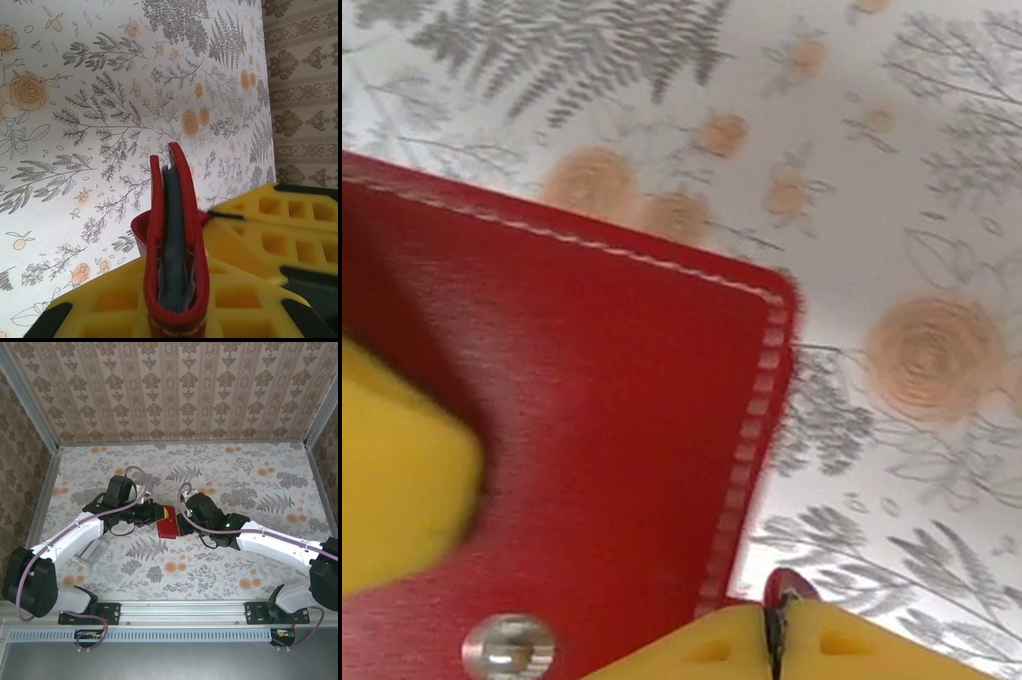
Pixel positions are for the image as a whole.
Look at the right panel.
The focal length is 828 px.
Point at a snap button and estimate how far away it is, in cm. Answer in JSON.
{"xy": [507, 646], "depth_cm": 9.4}
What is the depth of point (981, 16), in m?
0.290
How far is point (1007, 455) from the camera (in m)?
0.237
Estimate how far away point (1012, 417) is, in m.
0.240
